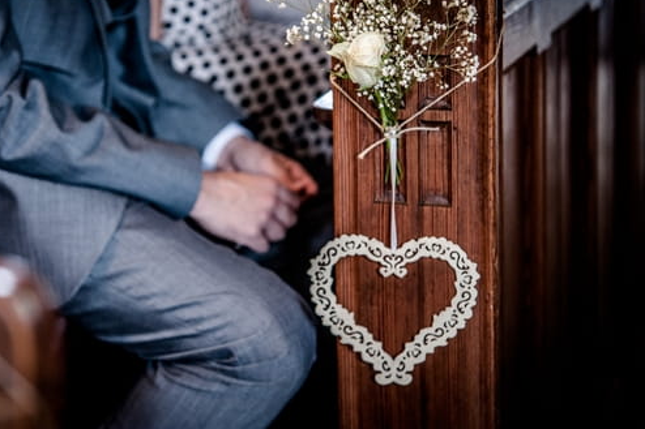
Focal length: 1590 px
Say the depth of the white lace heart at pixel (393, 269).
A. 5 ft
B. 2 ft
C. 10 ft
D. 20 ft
A
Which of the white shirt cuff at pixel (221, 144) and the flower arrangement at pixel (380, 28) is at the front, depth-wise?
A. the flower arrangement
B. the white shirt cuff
A
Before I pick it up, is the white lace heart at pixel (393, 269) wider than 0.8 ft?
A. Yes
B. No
B
